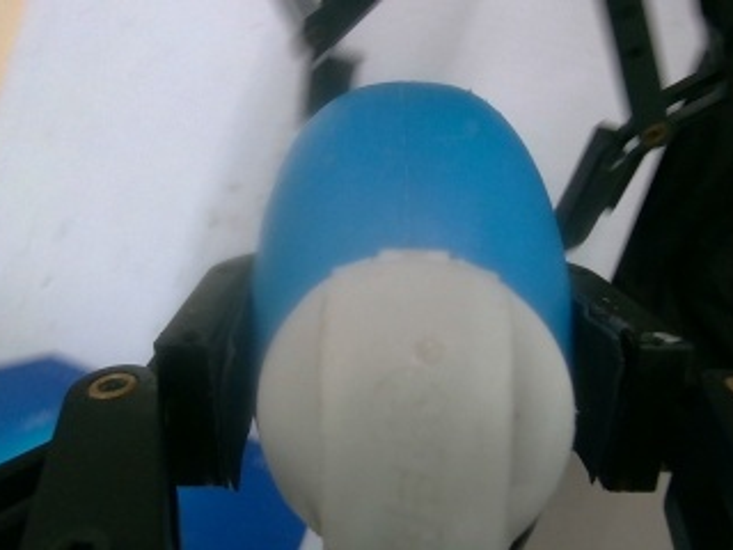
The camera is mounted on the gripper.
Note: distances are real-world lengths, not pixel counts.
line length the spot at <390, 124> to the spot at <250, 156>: 31.8 centimetres
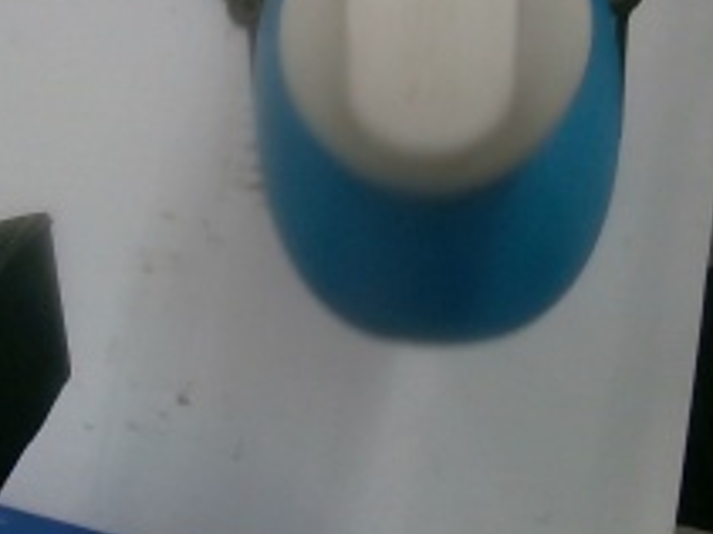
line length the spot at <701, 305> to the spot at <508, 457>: 12.4 centimetres
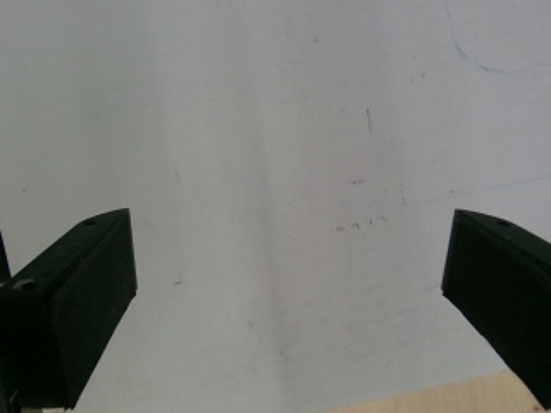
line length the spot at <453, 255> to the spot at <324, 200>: 14.2 centimetres
